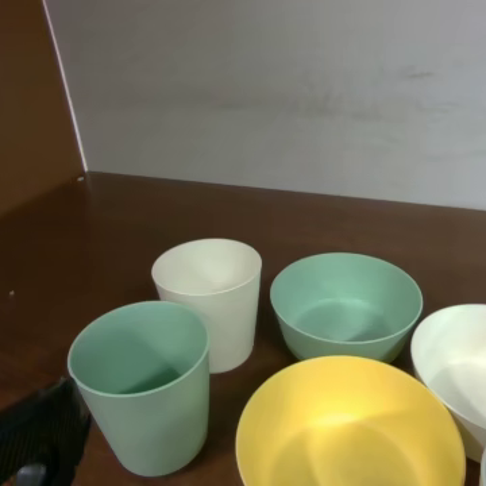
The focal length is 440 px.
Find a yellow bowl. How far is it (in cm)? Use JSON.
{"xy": [346, 425], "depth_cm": 28.7}
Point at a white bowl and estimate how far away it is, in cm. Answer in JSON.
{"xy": [478, 342], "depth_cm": 34.1}
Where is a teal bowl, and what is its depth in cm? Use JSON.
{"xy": [346, 297], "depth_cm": 40.9}
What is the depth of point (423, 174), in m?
0.594
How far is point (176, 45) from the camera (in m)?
0.603
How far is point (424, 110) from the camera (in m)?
0.557
